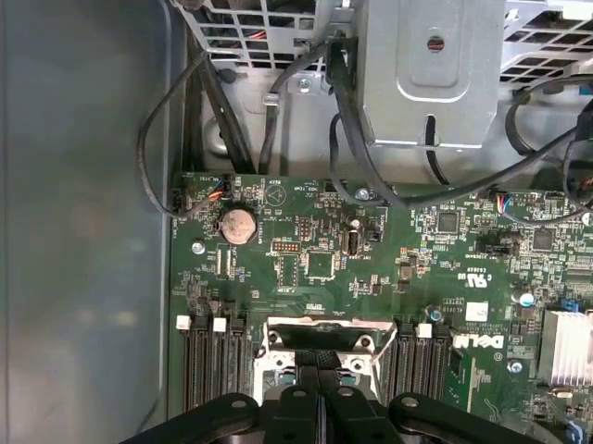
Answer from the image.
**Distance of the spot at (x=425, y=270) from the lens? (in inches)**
8.7 in

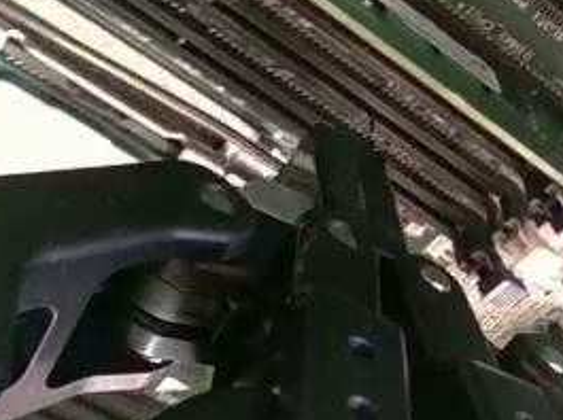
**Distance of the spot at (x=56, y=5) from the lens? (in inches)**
6.2 in

